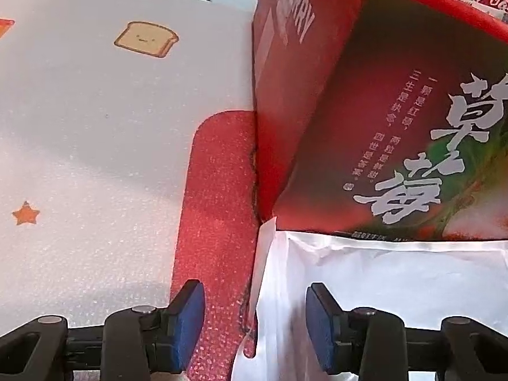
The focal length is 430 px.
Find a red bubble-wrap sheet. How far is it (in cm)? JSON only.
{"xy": [214, 205], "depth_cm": 20.5}
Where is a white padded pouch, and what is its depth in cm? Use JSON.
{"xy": [383, 296], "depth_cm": 17.2}
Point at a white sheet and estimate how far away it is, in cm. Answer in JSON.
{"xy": [4, 147], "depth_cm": 19.0}
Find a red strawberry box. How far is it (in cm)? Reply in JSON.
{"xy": [462, 89], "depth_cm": 14.1}
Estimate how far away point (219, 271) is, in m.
0.182
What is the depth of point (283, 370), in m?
0.149
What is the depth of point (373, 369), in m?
0.075
